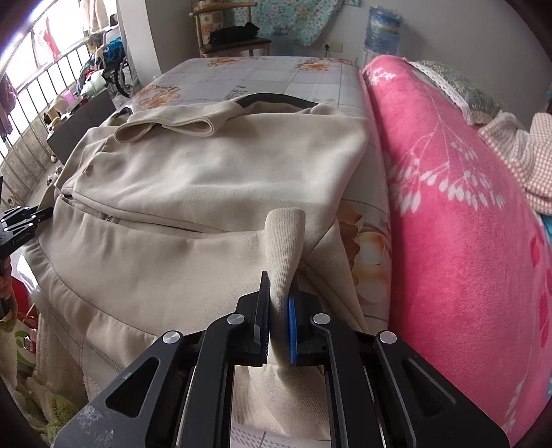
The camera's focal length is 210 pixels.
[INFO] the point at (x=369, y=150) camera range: 222 millimeters
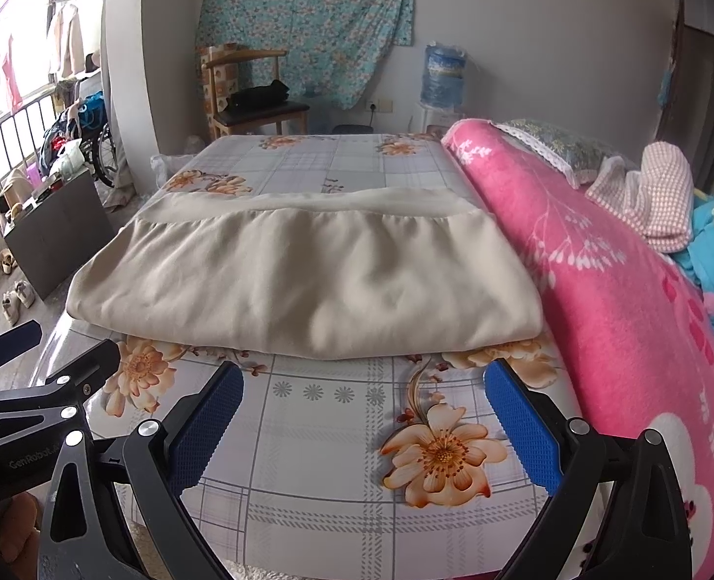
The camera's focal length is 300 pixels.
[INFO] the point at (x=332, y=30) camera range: 1285 millimeters
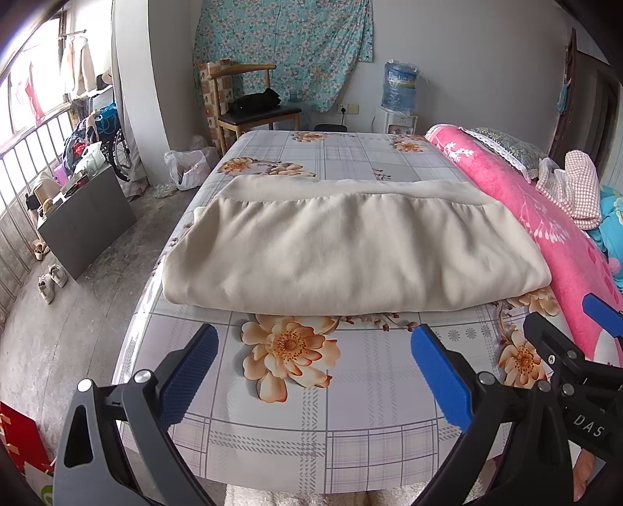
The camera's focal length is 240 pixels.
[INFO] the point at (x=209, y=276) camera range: 236 millimeters
